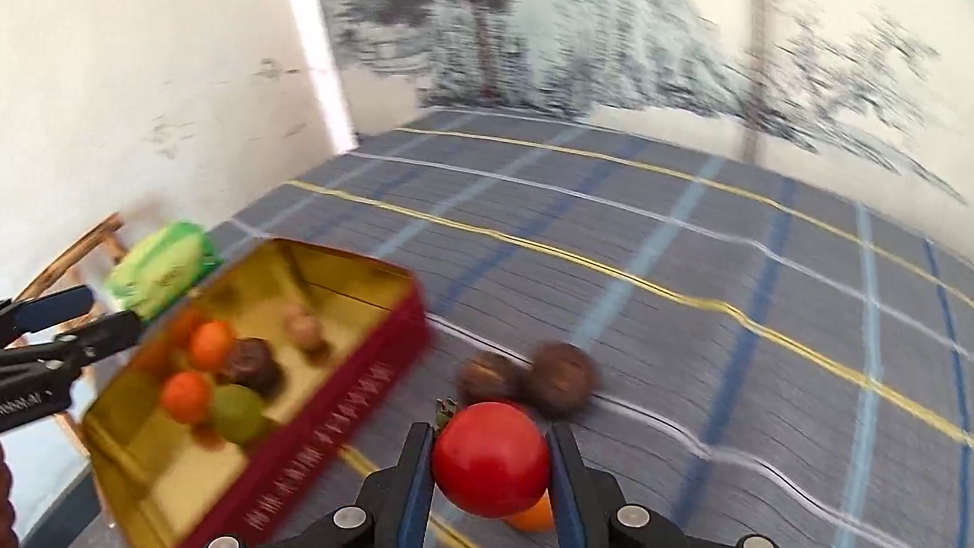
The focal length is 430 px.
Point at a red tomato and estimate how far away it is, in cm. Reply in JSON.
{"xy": [489, 455], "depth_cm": 9.8}
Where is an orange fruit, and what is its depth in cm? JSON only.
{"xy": [188, 392], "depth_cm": 23.9}
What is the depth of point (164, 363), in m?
0.269
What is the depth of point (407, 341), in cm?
26.2
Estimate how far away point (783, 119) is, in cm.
47.2
